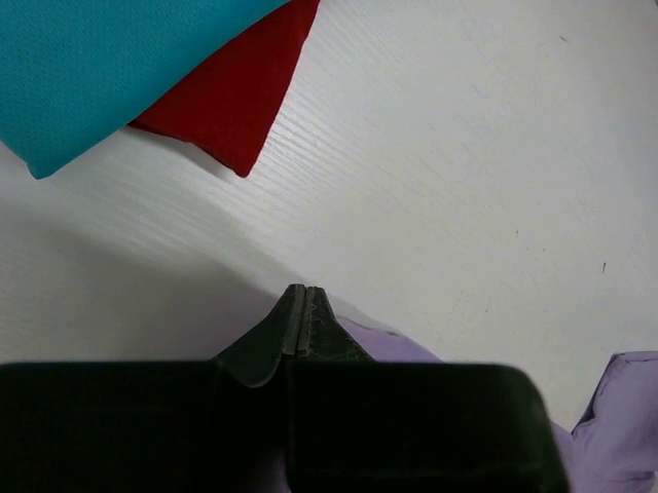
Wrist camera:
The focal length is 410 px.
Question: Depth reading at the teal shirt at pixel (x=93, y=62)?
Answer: 117 millimeters

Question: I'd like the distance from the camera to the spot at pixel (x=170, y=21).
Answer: 118 millimeters

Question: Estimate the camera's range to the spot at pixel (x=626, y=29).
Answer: 284 millimeters

